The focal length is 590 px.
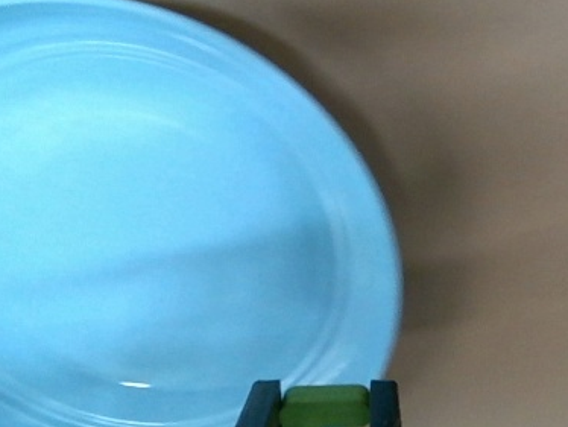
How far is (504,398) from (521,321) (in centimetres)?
3.9

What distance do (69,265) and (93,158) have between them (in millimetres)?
44

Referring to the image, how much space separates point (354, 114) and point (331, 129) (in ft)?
0.088

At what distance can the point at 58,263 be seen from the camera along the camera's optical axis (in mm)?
230

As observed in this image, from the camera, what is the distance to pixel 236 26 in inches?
7.48

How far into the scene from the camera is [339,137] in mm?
175

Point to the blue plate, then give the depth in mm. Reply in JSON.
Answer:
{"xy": [97, 246], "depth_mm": 226}

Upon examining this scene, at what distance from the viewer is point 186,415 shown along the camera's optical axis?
250mm

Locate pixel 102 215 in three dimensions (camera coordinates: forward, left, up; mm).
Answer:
(220, 64, 0)

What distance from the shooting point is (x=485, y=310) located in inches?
8.87

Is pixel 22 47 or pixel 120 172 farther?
pixel 120 172

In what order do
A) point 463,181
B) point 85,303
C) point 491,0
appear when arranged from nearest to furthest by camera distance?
point 491,0 < point 463,181 < point 85,303

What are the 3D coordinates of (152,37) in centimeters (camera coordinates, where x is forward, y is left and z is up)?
(18.1, 3.9, 5.3)

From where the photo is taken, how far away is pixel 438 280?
221mm

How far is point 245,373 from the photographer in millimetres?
241

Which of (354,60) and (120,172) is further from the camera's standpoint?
(120,172)

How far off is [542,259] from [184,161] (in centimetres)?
13.6

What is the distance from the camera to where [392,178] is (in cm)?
20.6
